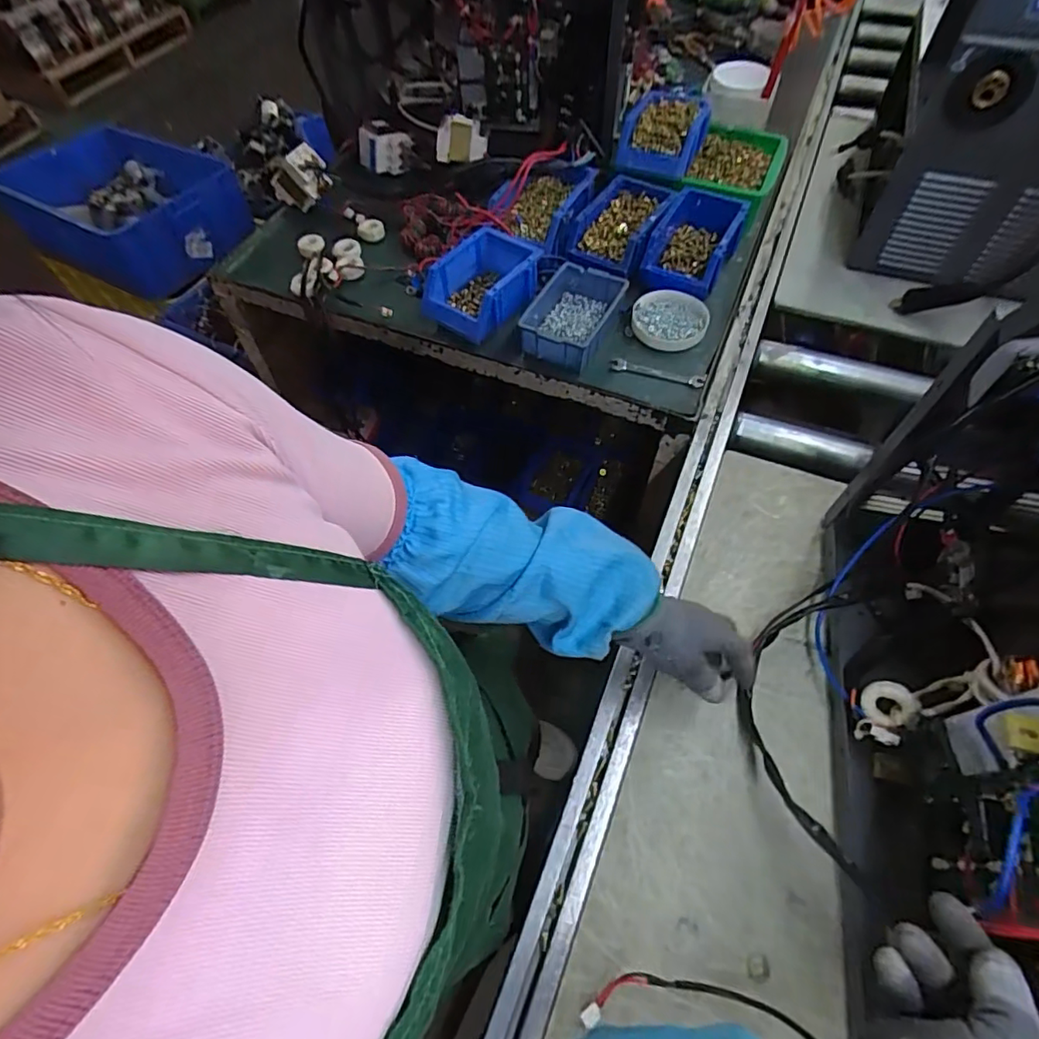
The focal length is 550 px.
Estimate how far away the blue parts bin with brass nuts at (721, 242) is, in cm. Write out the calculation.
Opposite edges: (710, 192), (673, 290)
Actual size parallel to the image plane ≈ 15.4 cm
Apparent size = √((710 - 673)² + (290 - 192)²) = 105 px
Depth = focal length · actual size / apparent size = 550 · 15.4 / 105 = 80.7 cm
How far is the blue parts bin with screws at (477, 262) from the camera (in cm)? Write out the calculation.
Opposite edges: (507, 234), (454, 333)
Actual size parallel to the image plane ≈ 16.0 cm
Apparent size = √((507 - 454)² + (333 - 234)²) = 112 px
Depth = focal length · actual size / apparent size = 550 · 16.0 / 112 = 78.6 cm
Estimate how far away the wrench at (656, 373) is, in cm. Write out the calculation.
Opposite edges: (609, 364), (704, 383)
Actual size parallel to the image plane ≈ 12.9 cm
Apparent size = √((704 - 609)² + (383 - 364)²) = 97 px
Depth = focal length · actual size / apparent size = 550 · 12.9 / 97 = 73.1 cm
